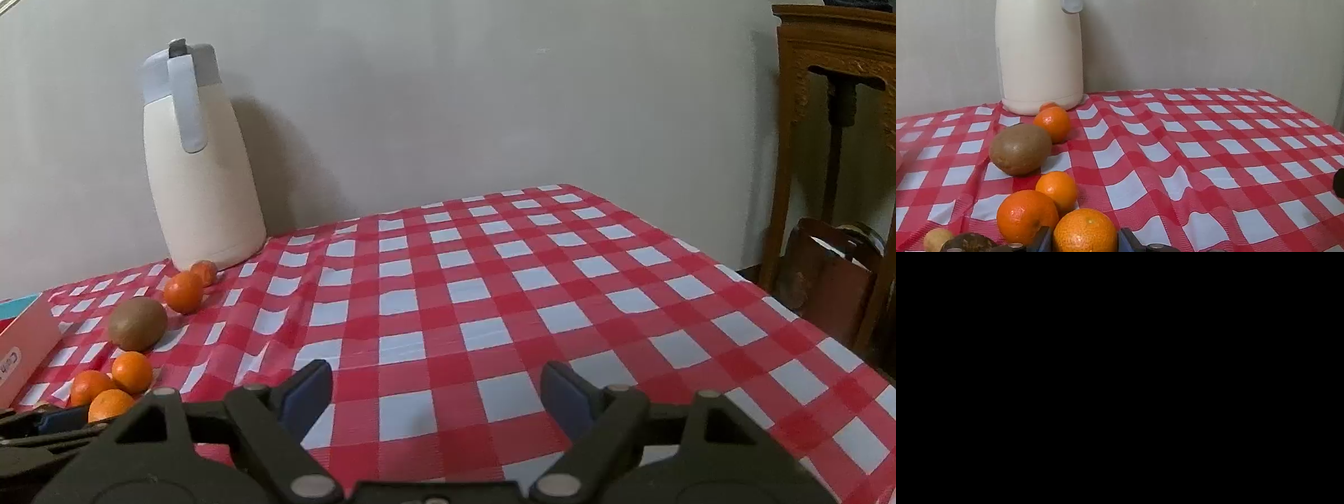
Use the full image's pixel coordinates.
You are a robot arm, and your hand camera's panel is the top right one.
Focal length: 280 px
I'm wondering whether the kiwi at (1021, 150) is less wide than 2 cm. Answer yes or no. No
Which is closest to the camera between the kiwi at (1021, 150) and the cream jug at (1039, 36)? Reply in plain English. Between the kiwi at (1021, 150) and the cream jug at (1039, 36), the lens is nearest to the kiwi.
